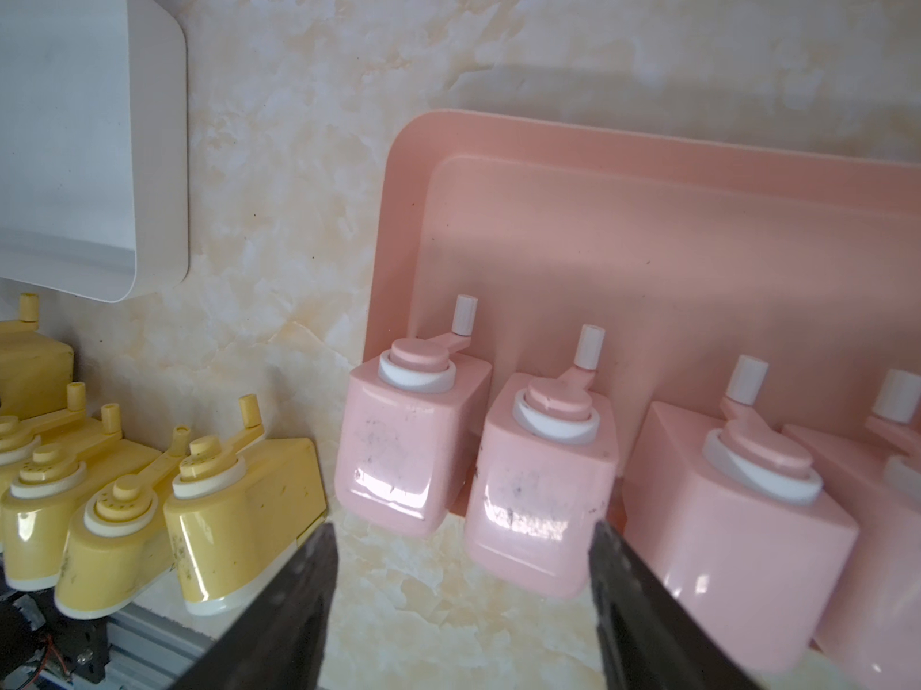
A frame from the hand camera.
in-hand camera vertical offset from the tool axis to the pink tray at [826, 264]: Up 3.4 cm
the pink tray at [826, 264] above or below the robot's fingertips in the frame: Above
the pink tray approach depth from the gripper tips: 11.0 cm
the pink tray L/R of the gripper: Right
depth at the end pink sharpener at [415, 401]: 15.8 cm
